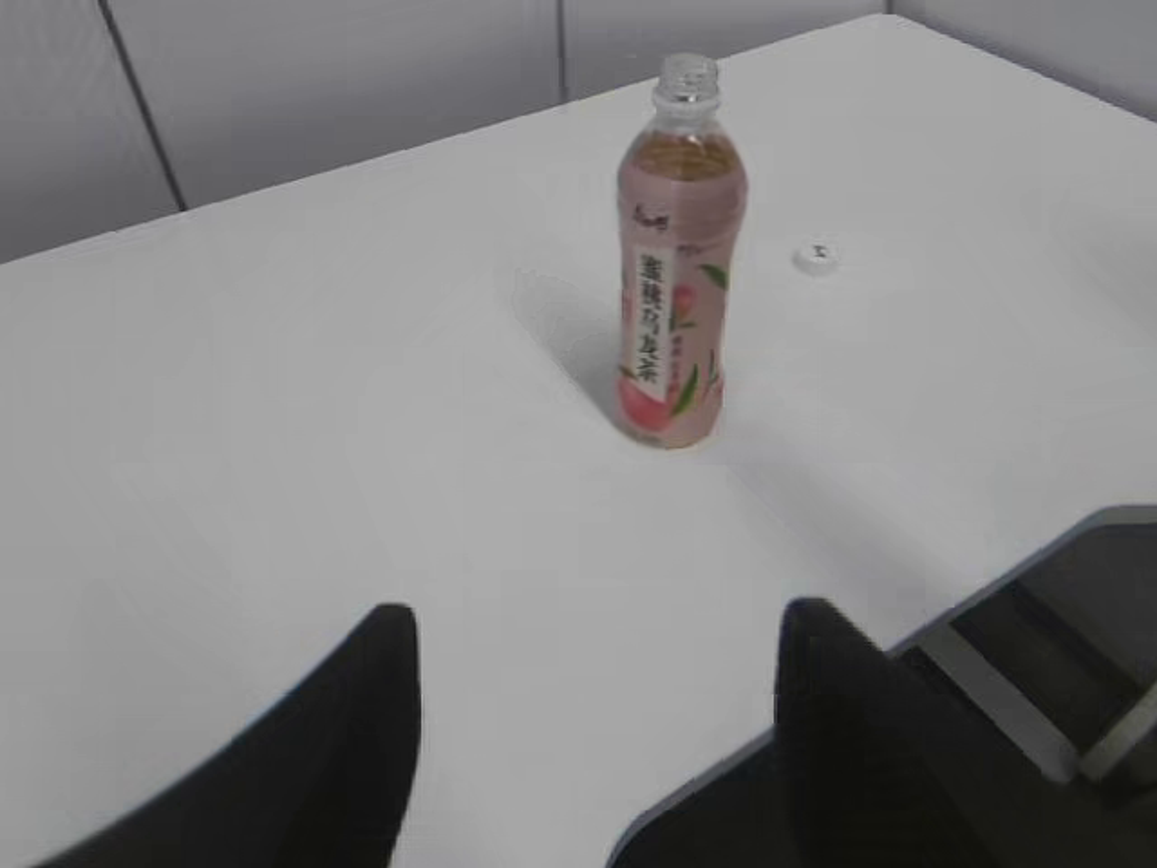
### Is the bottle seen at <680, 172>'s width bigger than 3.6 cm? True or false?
true

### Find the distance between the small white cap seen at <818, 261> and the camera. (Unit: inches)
Roughly 24.0 in.

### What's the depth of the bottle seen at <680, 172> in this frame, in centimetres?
Roughly 39.5 cm.

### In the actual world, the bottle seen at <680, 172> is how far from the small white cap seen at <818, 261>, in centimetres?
My estimate is 24.6 cm.

